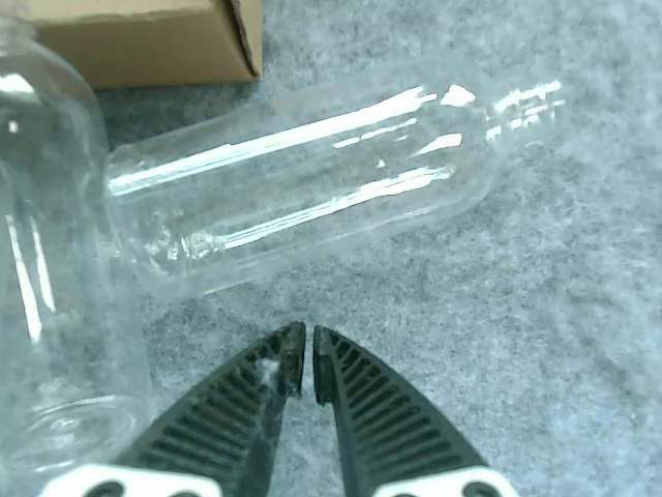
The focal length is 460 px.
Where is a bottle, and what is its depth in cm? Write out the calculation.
Pixel: (221, 202)
Edges: (117, 234), (557, 96)
Apparent size = √((557 − 117)² + (234 − 96)²) = 461 px
Real size ≈ 14.0 cm
Distance = focal length × real size ÷ apparent size = 460 × 14.0 ÷ 461 = 14.0 cm
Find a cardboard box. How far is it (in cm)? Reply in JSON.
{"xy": [122, 44], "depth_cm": 11.9}
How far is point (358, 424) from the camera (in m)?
0.090
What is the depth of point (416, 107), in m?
0.144
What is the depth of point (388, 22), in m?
0.148
